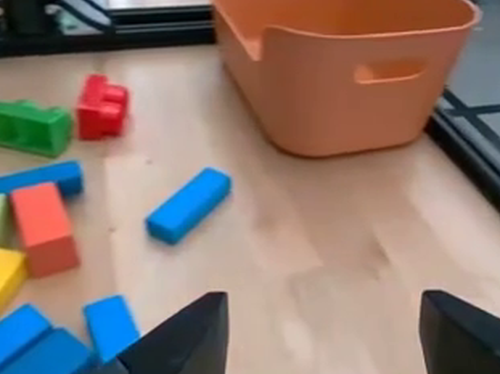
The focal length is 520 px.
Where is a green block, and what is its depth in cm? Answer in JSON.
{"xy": [29, 127], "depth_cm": 42.7}
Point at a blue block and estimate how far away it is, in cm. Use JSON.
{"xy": [200, 196], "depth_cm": 38.9}
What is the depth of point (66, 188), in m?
0.383
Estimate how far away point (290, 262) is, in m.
0.364
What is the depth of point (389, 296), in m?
0.348
